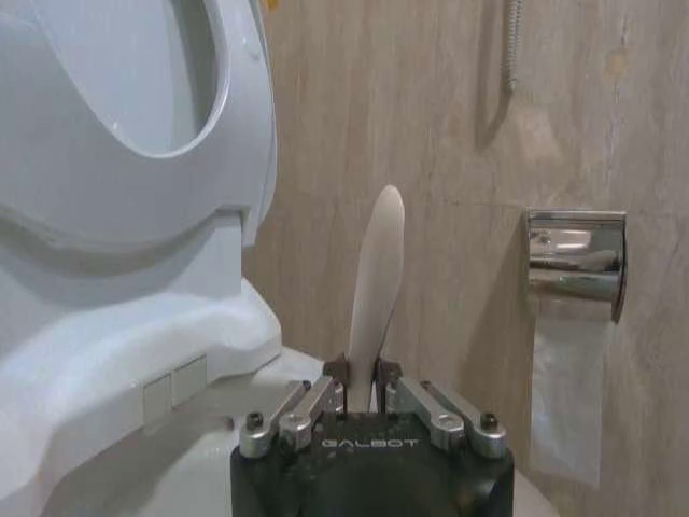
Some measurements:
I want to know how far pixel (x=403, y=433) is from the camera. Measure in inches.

5.0 in

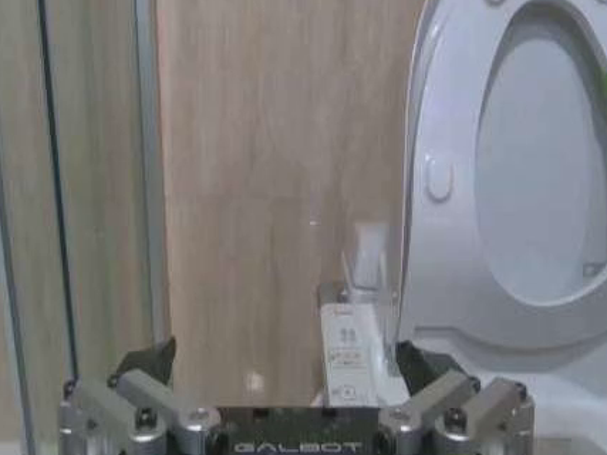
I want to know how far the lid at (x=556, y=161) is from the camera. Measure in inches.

27.4 in

